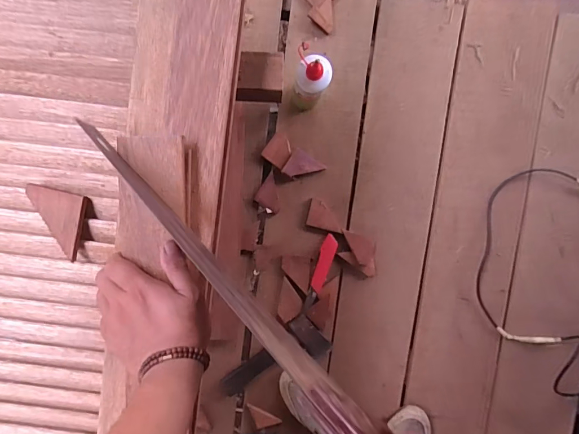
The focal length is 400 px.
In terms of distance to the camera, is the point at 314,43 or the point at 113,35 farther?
the point at 314,43

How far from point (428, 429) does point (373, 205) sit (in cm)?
52.5

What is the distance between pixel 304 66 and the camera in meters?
0.700

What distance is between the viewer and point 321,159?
2.964 ft

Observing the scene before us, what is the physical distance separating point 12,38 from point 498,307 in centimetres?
103.7

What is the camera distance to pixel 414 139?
91.0 cm

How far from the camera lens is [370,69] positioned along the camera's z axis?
0.877 meters

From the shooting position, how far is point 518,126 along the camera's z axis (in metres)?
0.888

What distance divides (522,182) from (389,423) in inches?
24.67

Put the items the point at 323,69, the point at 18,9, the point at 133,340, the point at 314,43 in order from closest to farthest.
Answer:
the point at 133,340 → the point at 18,9 → the point at 323,69 → the point at 314,43

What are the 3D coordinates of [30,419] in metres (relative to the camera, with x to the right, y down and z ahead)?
(-0.309, 0.242, 0.453)

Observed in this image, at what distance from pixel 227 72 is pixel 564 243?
0.886m

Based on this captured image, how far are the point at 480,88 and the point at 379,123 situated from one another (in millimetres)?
219

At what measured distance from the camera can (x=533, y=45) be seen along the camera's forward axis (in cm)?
86.3

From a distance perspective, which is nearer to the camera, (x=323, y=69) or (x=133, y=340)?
(x=133, y=340)

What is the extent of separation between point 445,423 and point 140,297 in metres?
0.895

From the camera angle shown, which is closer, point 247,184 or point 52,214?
point 52,214

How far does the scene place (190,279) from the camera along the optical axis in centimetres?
37.6

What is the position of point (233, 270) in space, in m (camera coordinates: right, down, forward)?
(-0.128, 0.120, 0.896)

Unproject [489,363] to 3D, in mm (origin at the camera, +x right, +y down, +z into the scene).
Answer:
(466, 344, 972)

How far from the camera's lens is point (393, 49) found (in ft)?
2.820

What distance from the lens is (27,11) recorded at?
0.407m

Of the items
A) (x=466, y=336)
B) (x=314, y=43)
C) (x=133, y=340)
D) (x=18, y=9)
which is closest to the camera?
(x=133, y=340)
